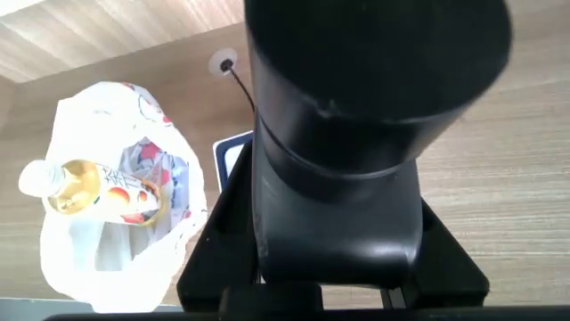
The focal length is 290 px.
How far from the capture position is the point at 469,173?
1.111 feet

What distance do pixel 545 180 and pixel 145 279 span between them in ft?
1.59

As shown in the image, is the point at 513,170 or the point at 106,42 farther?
the point at 106,42

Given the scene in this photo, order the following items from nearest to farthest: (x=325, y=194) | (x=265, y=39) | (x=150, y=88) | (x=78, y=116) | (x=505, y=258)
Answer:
(x=265, y=39)
(x=325, y=194)
(x=505, y=258)
(x=78, y=116)
(x=150, y=88)

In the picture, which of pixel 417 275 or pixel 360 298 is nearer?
pixel 417 275

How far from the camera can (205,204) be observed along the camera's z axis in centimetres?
38.2

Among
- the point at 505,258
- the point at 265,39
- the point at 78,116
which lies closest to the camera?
the point at 265,39

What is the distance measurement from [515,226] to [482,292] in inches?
12.30

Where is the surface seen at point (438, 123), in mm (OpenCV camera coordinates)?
(23, -5, 42)

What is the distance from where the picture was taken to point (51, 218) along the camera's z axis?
0.46 meters

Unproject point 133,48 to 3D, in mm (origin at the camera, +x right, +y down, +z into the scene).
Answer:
(-322, -237, 619)

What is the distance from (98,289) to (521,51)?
0.62 m

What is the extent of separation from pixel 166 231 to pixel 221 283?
41.1 cm

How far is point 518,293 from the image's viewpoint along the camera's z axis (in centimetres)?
28.7

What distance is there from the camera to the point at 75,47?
61.9cm

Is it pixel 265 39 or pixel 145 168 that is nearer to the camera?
pixel 265 39

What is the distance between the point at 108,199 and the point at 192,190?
110 millimetres

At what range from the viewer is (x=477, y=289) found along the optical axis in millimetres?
70

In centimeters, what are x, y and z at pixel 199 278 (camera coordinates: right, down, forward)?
(-2.1, 3.0, 7.2)

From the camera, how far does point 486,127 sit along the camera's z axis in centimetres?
35.0

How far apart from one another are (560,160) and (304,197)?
0.39 meters

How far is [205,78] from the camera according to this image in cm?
53.5

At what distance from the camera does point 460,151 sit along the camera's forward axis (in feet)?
1.15
